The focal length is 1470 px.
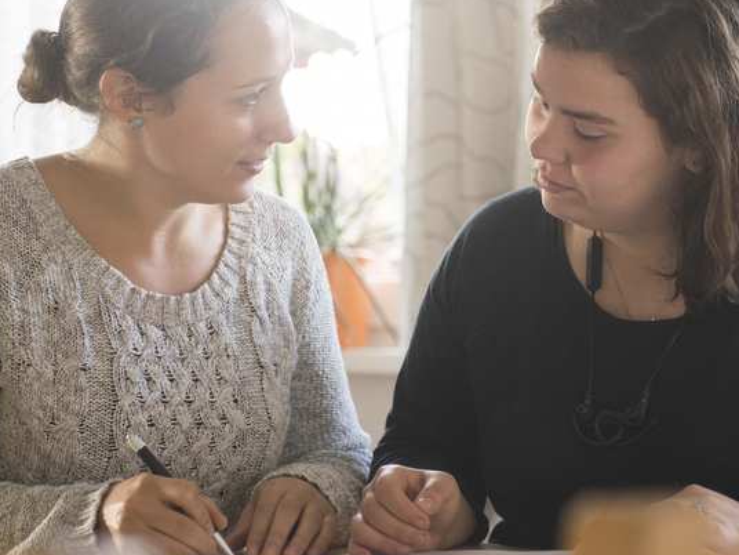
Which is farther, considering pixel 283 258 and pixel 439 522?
pixel 283 258

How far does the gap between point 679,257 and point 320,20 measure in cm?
231

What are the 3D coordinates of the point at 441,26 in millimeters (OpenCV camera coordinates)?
(165, -568, 3324)

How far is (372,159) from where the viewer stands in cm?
365

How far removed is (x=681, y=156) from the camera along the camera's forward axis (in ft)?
4.86

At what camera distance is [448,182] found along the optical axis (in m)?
3.30

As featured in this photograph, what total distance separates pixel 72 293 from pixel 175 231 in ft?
0.54

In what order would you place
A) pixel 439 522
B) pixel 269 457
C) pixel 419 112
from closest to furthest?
pixel 439 522 → pixel 269 457 → pixel 419 112

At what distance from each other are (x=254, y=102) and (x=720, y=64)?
53 centimetres

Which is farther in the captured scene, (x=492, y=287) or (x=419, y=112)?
(x=419, y=112)

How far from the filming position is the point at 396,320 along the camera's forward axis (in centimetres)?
367

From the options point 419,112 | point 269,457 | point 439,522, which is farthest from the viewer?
point 419,112

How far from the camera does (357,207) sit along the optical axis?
363 cm

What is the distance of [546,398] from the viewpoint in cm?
153

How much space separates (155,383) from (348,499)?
0.25 m

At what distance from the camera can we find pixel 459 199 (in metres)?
3.30

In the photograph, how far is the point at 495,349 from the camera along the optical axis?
62.5 inches

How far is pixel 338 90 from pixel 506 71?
0.51 m

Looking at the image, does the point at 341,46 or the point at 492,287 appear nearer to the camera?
the point at 492,287

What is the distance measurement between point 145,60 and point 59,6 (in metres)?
2.12

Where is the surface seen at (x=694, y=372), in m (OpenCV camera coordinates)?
(0.33, 0.10, 1.47)

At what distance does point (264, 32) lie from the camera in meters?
1.66

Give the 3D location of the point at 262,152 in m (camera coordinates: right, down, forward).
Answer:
(-0.12, -0.14, 1.67)
